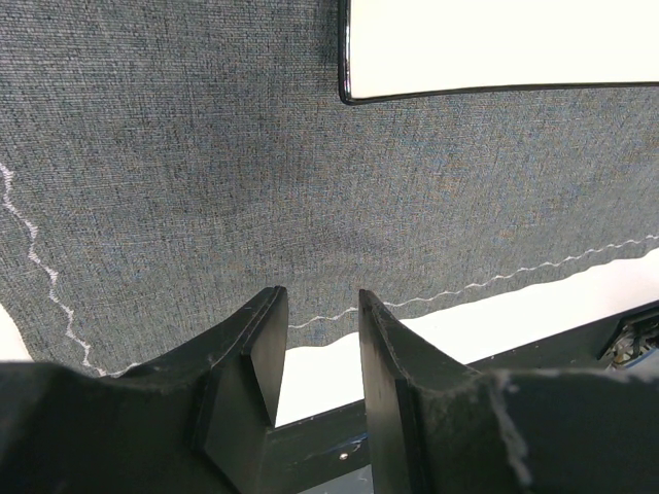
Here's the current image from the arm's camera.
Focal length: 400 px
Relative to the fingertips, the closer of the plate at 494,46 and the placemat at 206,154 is the placemat.
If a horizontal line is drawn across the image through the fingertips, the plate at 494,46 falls above it.
